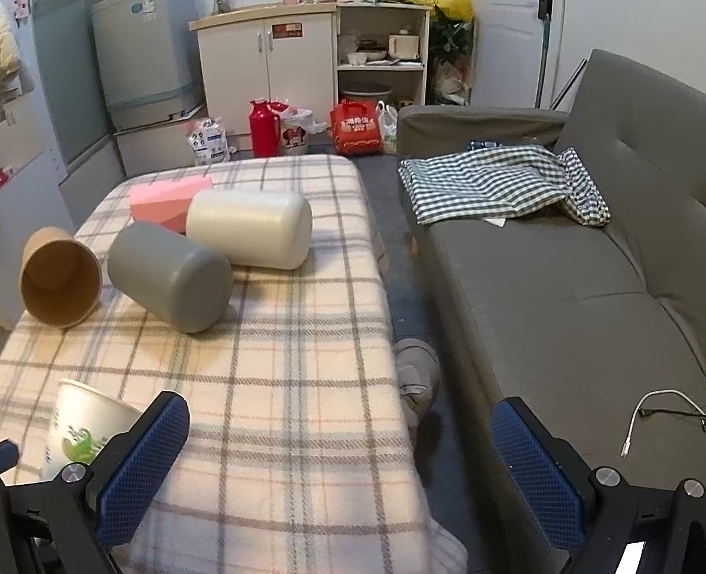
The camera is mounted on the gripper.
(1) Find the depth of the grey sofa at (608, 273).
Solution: 65.5cm
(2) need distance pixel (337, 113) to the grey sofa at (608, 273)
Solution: 149.8cm
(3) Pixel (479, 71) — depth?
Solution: 175.1cm
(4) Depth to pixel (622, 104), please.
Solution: 66.6cm
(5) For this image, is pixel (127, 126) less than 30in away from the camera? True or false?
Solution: false
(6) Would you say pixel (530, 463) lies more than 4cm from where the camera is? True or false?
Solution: true
